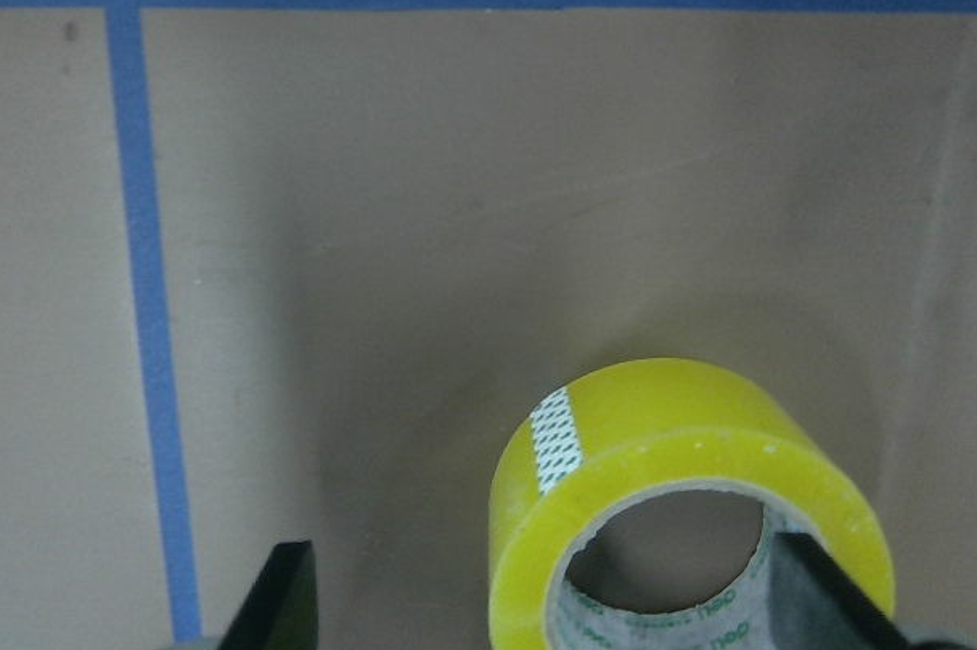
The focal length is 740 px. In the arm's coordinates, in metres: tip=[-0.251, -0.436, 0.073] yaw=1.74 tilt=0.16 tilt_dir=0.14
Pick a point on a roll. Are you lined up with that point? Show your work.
Roll: at (640, 430)
Where the gripper would land: (520, 422)
Offset right in the picture: about 0.029 m
Offset up in the picture: about 0.011 m
Picture right, in the arm's axes = (cos(yaw), sin(yaw)) = (cos(1.74), sin(1.74)) = (-0.168, 0.986)
Picture up, in the arm's axes = (-sin(yaw), cos(yaw)) = (-0.986, -0.168)
Move = offset right * picture right + offset up * picture up = 0.029 * (-0.168, 0.986) + 0.011 * (-0.986, -0.168) = (-0.016, 0.027) m
New position = tip + move = (-0.251, -0.436) + (-0.016, 0.027) = (-0.267, -0.409) m
Distance to move = sqrt((-0.016)^2 + 0.027^2) = 0.031 m
Lined up (within 0.02 m)? 0.031 >= 0.02, so no
